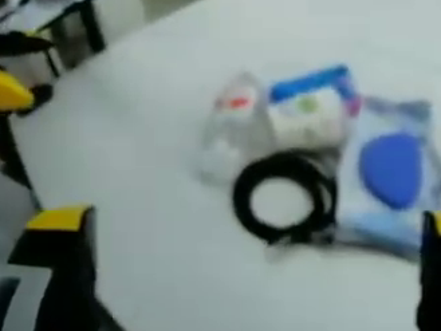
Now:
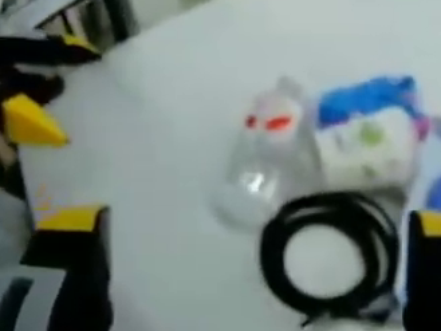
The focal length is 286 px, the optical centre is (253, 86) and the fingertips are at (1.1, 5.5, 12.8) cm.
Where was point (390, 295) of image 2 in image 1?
[334, 222]
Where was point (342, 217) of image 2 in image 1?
[293, 171]
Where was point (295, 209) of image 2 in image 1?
[257, 167]
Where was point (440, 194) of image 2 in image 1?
[372, 153]
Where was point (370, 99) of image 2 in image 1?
[313, 85]
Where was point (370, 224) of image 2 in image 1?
[316, 176]
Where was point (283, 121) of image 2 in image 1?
[243, 102]
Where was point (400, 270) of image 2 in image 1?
[339, 202]
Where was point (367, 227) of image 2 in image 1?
[315, 178]
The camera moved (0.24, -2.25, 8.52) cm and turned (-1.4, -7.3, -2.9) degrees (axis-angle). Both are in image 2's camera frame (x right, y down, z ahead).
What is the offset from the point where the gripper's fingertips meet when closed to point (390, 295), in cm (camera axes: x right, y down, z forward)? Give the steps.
Match in image 1: (334, 222)
Lens distortion: too large to triangulate
Depth by eye ≈ 14.5 cm
Right of the camera ≈ 9.7 cm
Down from the camera ≈ 14.9 cm
From the fingertips = (right, down, depth) − fingertips = (9.7, 14.9, 14.5) − (1.1, 5.5, 12.8) = (8.6, 9.4, 1.7) cm
If I closed now, would that point be between the fingertips? no
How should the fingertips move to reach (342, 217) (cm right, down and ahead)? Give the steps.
Match in image 1: (293, 171)
Lens distortion: too large to triangulate
Depth by eye ≈ 21.4 cm
Right of the camera ≈ 7.4 cm
Down from the camera ≈ 11.0 cm
From the fingertips = (right, down, depth) − fingertips = (7.4, 11.0, 21.4) − (1.1, 5.5, 12.8) = (6.3, 5.5, 8.6) cm
If I closed now, would that point be between the fingertips? no
